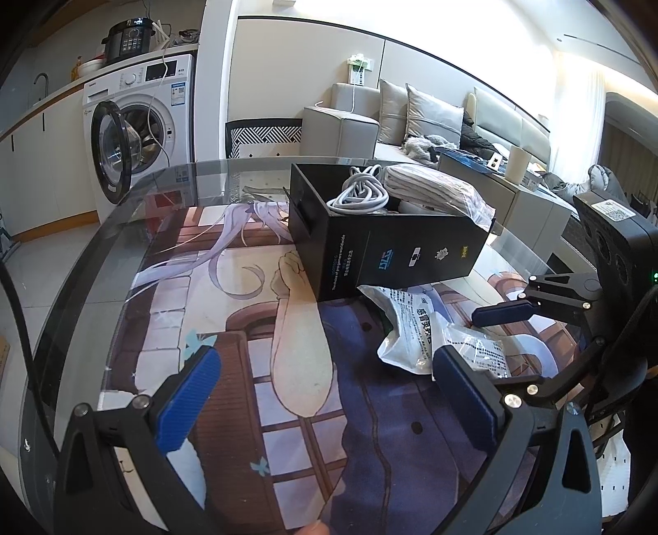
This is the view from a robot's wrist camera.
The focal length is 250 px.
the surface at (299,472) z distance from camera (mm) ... 99
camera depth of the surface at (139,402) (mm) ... 60
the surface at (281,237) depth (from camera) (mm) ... 262
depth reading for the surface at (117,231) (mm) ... 241
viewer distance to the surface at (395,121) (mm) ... 1384
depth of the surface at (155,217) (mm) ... 273
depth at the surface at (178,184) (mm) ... 369
